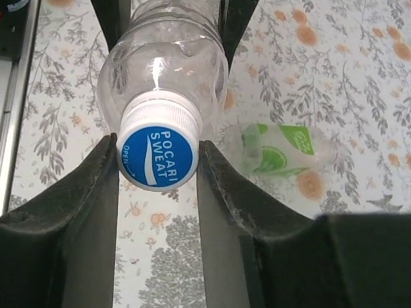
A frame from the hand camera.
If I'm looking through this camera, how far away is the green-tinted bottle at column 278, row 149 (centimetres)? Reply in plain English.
47.3 cm.
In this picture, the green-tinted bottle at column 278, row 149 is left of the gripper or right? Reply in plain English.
It's right for the green-tinted bottle at column 278, row 149.
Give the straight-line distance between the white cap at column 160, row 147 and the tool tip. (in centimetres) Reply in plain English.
1.6 cm in a straight line.
